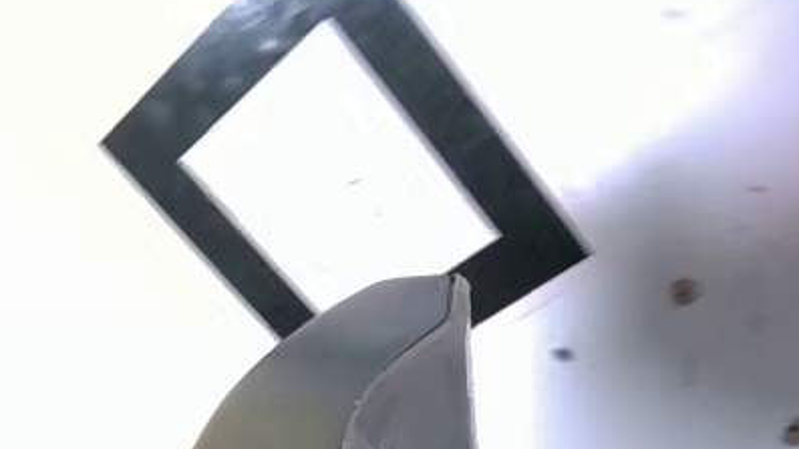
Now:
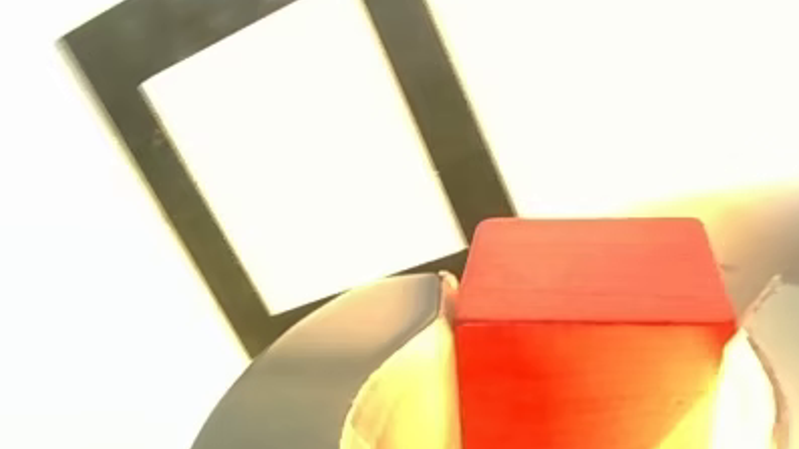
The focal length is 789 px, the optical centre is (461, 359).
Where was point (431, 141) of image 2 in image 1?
[441, 143]
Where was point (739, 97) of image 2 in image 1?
[718, 21]
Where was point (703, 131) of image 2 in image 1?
[692, 63]
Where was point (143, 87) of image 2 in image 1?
[183, 160]
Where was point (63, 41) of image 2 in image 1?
[102, 144]
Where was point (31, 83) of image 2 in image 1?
[87, 186]
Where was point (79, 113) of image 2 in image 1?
[132, 201]
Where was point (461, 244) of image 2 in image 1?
[493, 232]
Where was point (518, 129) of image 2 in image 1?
[517, 110]
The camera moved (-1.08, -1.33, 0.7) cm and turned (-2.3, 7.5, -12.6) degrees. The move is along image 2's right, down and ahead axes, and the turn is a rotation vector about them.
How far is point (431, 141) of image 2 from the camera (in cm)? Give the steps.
Same point in image 1: (441, 143)
Lens distortion: small
With the camera's turn undone = (441, 143) rotated by (2.3, -7.5, 12.6) degrees = (389, 96)
Parallax in y = 96 - 141 = -45 px
Pixels from centre = 96 - 359 = -263 px
Depth = (focal length × move down - pixels from centre × move ahead) / parallax = (789 × (-1.33) - (-263) × 0.7) / (-45) = (-1049.37 - (-184.1)) / (-45) = -865.27 / (-45) = 19.2 cm
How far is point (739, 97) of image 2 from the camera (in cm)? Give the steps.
Same point in image 1: (718, 21)
Lens distortion: small
With the camera's turn undone = (718, 21) rotated by (2.3, -7.5, 12.6) degrees = (680, 49)
Parallax in x = 680 - 739 = -59 px
Pixels from centre = 680 - 461 = 219 px
Depth = (focal length × move right - pixels from centre × move ahead) / parallax = (789 × (-1.08) - 219 × 0.7) / (-59) = (-852.12 - 153.3) / (-59) = -1005.42 / (-59) = 17.0 cm
